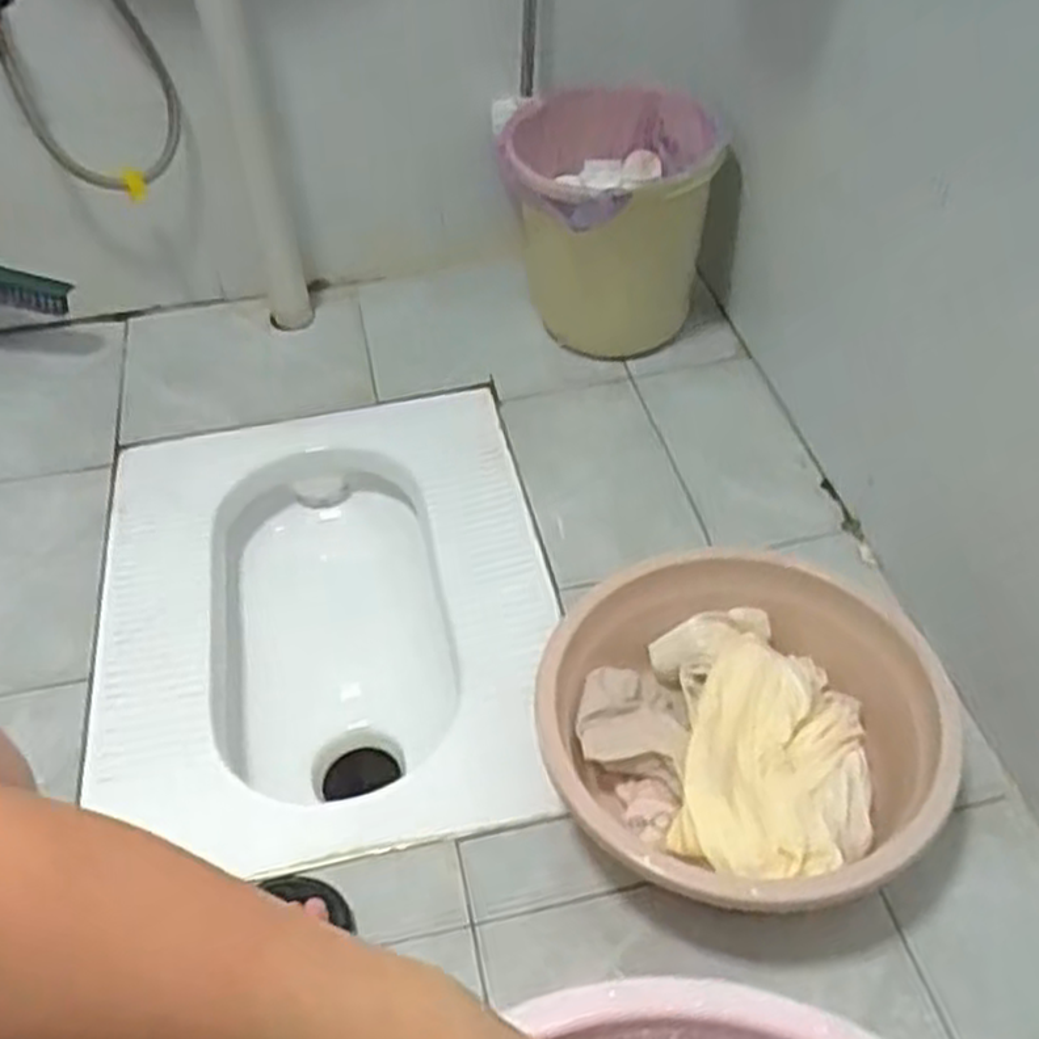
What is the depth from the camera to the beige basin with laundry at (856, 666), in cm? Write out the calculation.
Edges: (534, 724), (963, 724)
Real size across the view ≈ 33.4 cm
Apparent size = 963 - 534 = 429 px
Focal length ≈ 1000 px
Depth = focal length * real size / apparent size = 1000 * 33.4 / 429 = 77.9 cm
